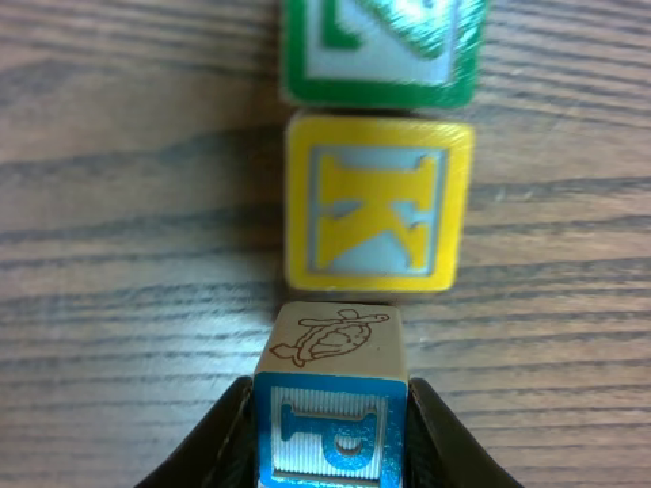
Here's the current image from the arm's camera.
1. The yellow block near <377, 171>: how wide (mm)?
Somewhere near 30 mm.
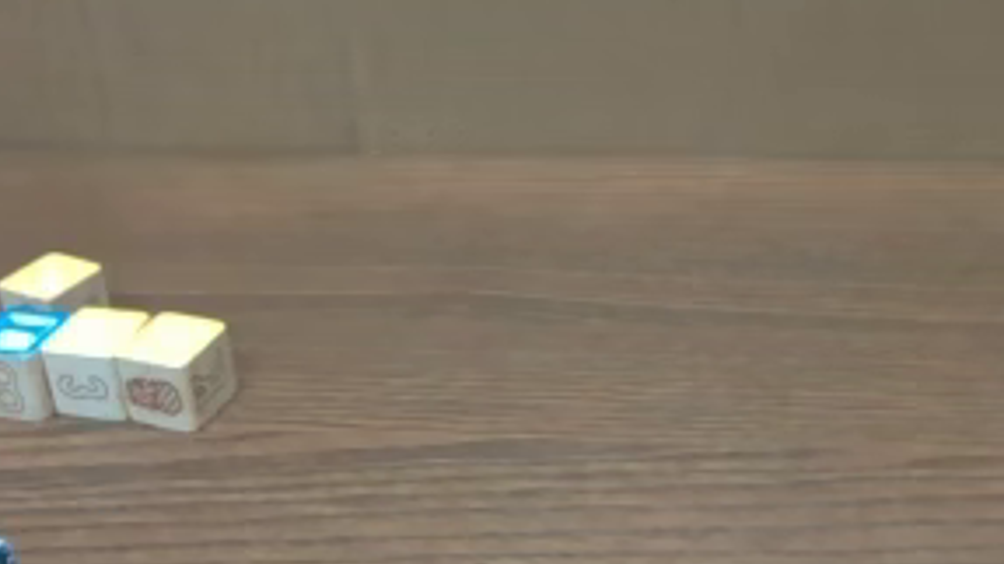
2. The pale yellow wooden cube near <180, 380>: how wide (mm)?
Somewhere near 38 mm.
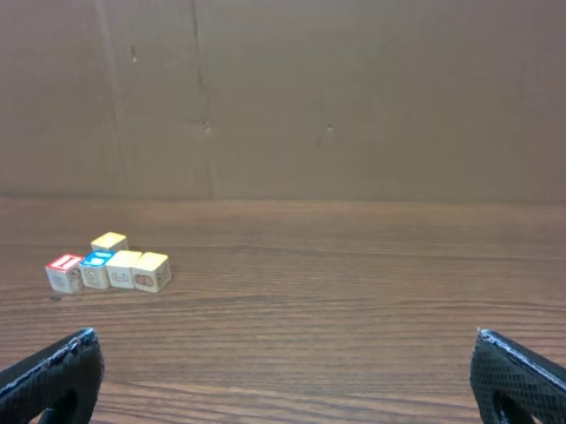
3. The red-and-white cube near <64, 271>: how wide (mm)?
Somewhere near 36 mm.
